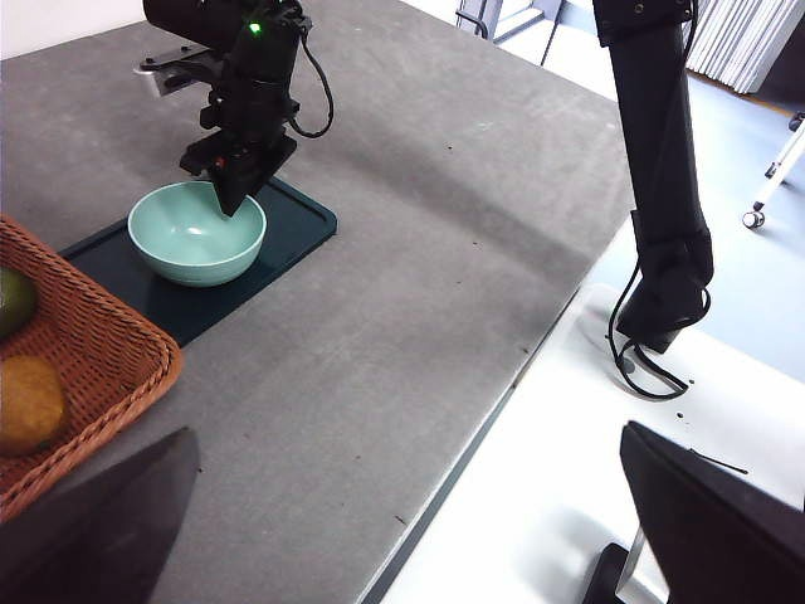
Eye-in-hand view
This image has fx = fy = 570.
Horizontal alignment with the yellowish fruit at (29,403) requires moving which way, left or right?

left

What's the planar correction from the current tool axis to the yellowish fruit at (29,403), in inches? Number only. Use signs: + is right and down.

[-10.4, 5.2]

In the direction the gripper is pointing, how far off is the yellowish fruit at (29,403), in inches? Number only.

9.5

